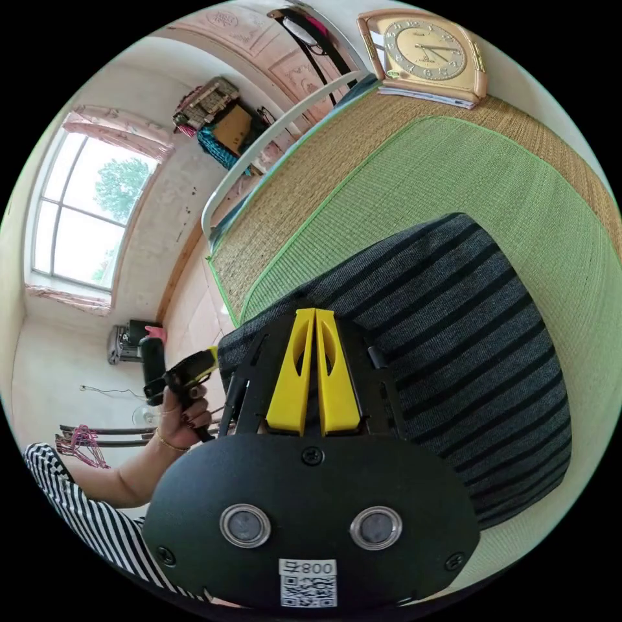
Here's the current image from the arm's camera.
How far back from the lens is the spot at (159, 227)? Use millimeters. 1973
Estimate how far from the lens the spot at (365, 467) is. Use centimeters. 4.1
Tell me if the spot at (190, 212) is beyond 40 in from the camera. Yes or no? Yes
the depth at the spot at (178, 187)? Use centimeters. 174.2
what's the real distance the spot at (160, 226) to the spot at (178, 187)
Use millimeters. 665
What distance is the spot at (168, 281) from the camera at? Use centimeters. 266.5
